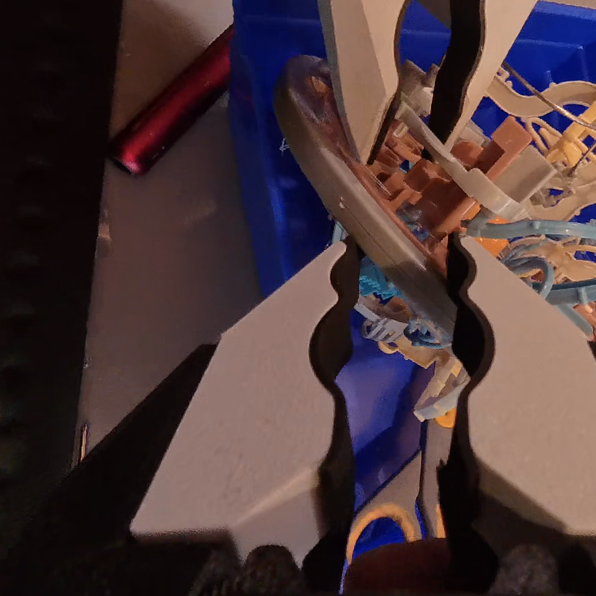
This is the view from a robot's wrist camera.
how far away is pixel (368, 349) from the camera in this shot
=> around 0.297 metres
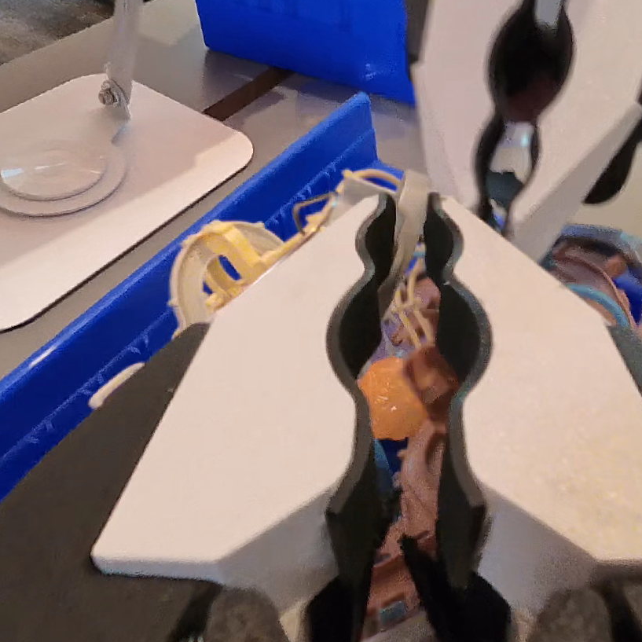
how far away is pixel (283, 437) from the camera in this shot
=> around 0.079 metres
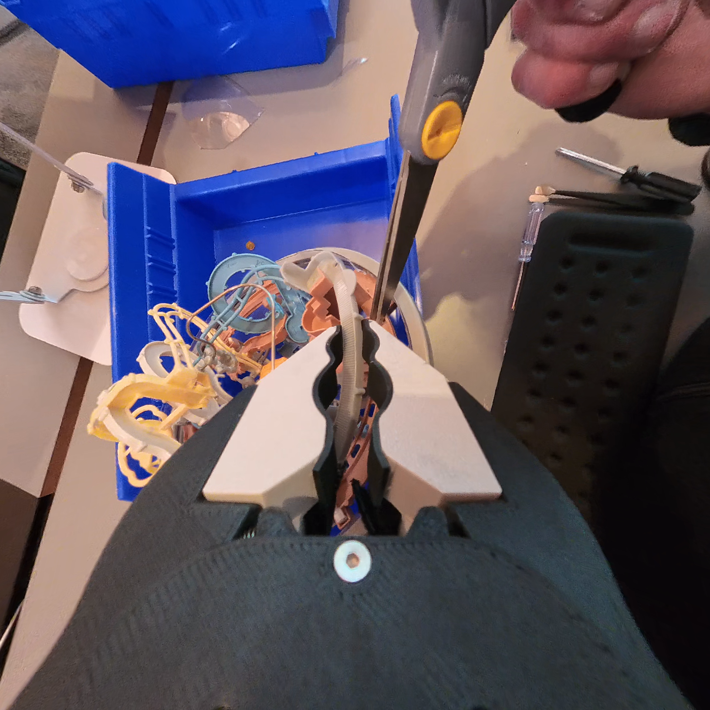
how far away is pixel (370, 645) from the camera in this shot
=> around 0.041 metres
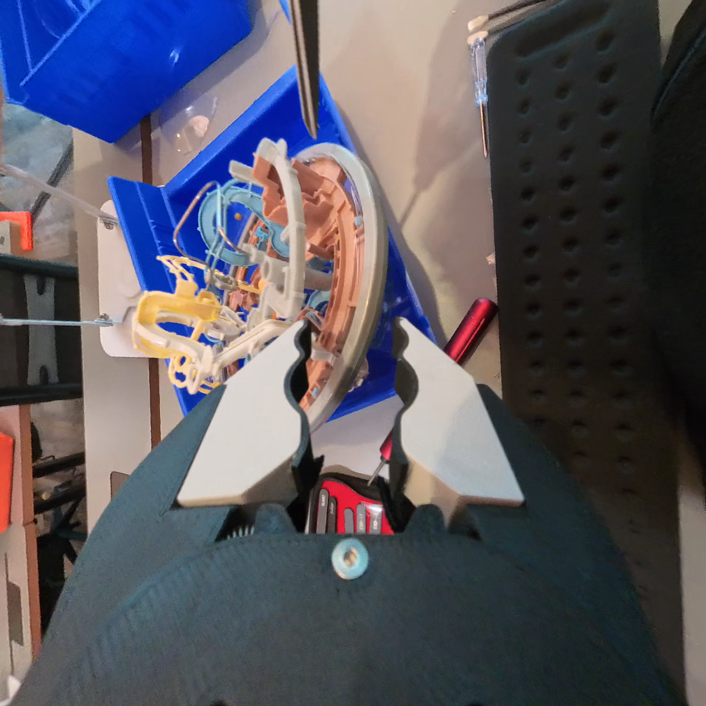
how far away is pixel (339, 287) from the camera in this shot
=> around 0.152 metres
